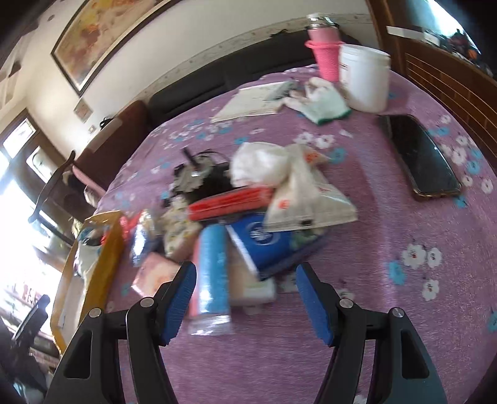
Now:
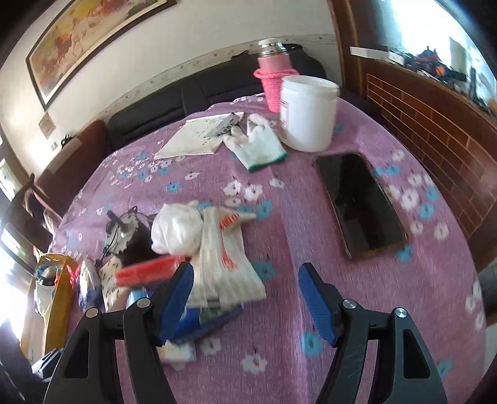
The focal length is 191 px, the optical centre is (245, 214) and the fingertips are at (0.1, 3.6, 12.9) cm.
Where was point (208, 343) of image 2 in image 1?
[290, 279]
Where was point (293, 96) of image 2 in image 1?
[353, 59]
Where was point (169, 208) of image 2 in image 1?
[251, 145]
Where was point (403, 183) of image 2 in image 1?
[453, 142]
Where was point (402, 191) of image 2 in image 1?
[453, 149]
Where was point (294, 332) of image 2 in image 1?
[380, 262]
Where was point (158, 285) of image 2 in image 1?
[240, 215]
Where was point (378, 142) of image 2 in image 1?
[427, 107]
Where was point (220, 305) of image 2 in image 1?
[313, 229]
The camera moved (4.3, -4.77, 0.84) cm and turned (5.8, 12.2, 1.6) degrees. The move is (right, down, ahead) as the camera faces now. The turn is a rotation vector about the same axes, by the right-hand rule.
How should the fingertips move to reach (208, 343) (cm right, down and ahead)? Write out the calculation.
Same point in image 1: (290, 279)
Lens distortion: too large to triangulate
Depth by eye ~ 14.5 cm
Right of the camera ~ -3.5 cm
Down from the camera ~ 12.0 cm
Offset = (right, down, depth) - fingertips = (-3.5, 12.0, 14.5) - (0.1, 3.6, 12.9) = (-3.6, 8.4, 1.6) cm
Would closing now pinch that exact spot? no
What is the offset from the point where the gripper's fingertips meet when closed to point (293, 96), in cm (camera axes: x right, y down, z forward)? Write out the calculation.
Same point in image 1: (353, 59)
Lens distortion: too large to triangulate
Depth by eye ~ 21.2 cm
Right of the camera ~ 6.2 cm
Down from the camera ~ -15.6 cm
Offset = (right, down, depth) - fingertips = (6.2, -15.6, 21.2) - (0.1, 3.6, 12.9) = (6.1, -19.2, 8.3) cm
Would closing now pinch that exact spot? no
